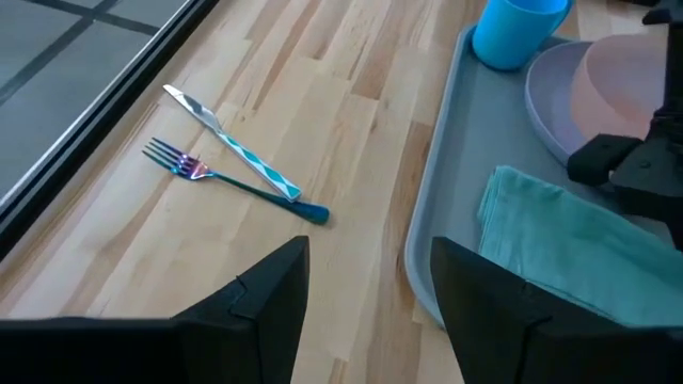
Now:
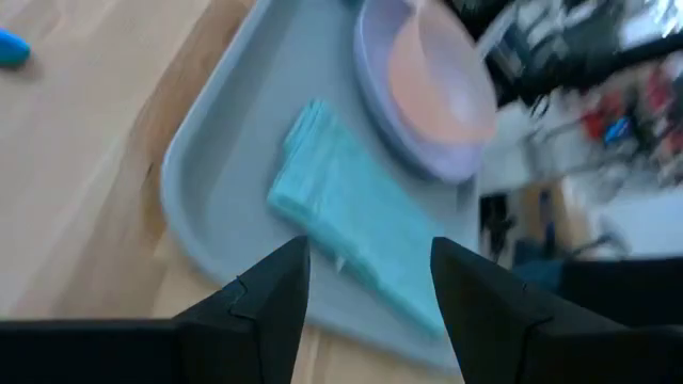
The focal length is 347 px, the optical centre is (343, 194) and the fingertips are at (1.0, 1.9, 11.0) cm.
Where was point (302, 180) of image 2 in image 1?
[500, 245]
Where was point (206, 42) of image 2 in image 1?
[412, 161]
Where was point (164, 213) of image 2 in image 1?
[411, 287]
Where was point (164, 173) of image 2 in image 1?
[406, 260]
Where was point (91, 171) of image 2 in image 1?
[368, 269]
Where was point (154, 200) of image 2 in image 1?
[404, 279]
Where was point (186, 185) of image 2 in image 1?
[420, 264]
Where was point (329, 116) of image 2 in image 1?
[512, 177]
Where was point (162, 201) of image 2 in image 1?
[408, 279]
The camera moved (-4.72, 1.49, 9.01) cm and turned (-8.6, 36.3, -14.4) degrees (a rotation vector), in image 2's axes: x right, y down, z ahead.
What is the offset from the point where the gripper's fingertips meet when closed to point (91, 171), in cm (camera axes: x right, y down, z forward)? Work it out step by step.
In image 1: (368, 269)
Lens distortion: small
With the camera's turn undone = (368, 269) rotated by (8.6, -36.3, 14.4) degrees = (112, 196)
Disparity in y = 196 - 171 = 25 px
Pixels from centre = 196 - 194 = 2 px
Depth = (focal length * move down - pixels from centre * move ahead) / disparity = (347 * 1.49 - 2 * 9.01) / 25 = (517.03 - 18.02) / 25 = 499.01 / 25 = 20.0 cm
Right of the camera ~ -14.8 cm
Down from the camera ~ -1.4 cm
Offset = (right, down, depth) - fingertips = (-14.8, -1.4, 20.0) - (1.0, 1.9, 11.0) = (-15.8, -3.3, 9.0) cm
Would closing now pinch that exact spot? no
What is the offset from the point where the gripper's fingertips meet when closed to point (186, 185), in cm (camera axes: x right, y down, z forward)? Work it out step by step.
In image 1: (420, 264)
Lens distortion: small, but the point shifts too little to triangulate reliably
Depth by eye ~ 21.3 cm
Right of the camera ~ -9.8 cm
Down from the camera ~ -0.6 cm
Offset = (right, down, depth) - fingertips = (-9.8, -0.6, 21.3) - (1.0, 1.9, 11.0) = (-10.8, -2.5, 10.3) cm
Would closing now pinch that exact spot? no
